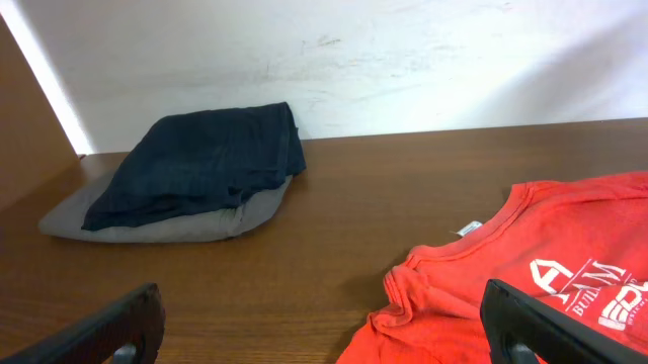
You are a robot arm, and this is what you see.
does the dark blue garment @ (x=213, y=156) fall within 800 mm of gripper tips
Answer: Yep
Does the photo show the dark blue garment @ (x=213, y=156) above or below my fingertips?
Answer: Above
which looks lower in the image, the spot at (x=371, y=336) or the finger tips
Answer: The spot at (x=371, y=336)
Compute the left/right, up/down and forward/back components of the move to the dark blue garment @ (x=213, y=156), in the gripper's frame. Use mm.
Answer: 161 mm left / 100 mm down / 367 mm forward
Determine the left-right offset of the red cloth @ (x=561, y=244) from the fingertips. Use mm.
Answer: 240 mm right
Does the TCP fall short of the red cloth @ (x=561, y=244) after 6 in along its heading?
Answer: Yep
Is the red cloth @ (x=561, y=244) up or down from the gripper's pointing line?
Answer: Down
